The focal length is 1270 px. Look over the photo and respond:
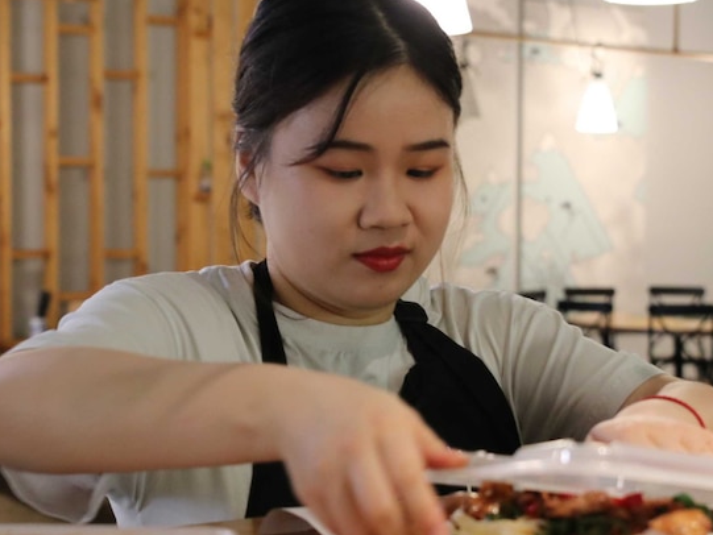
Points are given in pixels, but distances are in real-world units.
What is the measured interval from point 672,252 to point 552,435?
7604 millimetres

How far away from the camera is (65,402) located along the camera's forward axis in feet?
3.96

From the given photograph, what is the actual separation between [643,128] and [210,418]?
328 inches

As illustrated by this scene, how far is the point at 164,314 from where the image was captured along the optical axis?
169 cm

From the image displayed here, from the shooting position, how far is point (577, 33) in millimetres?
8674

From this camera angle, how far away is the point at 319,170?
62.9 inches

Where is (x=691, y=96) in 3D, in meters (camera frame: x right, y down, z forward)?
(2.48, -1.27, 9.33)

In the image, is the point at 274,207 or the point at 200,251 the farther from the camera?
the point at 200,251

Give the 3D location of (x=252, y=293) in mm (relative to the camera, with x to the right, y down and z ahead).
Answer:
(-151, 38, 1852)

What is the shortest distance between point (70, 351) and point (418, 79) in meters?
0.64

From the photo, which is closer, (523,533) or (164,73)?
(523,533)

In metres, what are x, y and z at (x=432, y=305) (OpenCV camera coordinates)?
(0.12, 0.06, 2.03)

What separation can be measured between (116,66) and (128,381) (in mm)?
7855

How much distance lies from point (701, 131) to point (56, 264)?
4.75m

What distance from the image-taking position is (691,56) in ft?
27.8

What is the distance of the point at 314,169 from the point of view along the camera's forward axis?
5.25 ft

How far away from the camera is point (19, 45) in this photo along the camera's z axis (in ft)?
27.7

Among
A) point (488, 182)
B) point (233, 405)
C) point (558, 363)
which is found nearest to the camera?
point (233, 405)

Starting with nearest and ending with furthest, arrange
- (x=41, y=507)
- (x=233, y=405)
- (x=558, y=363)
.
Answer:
(x=233, y=405) → (x=41, y=507) → (x=558, y=363)

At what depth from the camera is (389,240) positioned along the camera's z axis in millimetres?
1621

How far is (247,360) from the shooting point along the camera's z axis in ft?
5.79

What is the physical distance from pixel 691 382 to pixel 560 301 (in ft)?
22.8

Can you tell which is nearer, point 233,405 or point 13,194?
point 233,405
